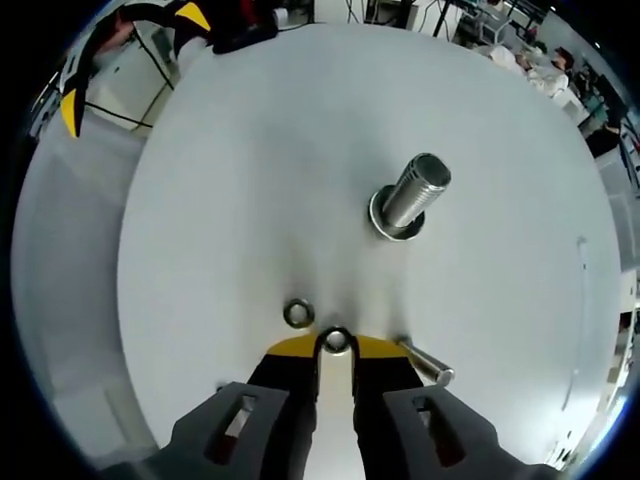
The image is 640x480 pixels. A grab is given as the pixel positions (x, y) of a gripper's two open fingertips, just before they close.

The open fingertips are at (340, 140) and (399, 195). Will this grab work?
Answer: No

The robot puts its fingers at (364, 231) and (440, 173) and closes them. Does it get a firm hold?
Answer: Yes

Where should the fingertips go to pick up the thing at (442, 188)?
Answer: [[378, 168], [439, 229]]

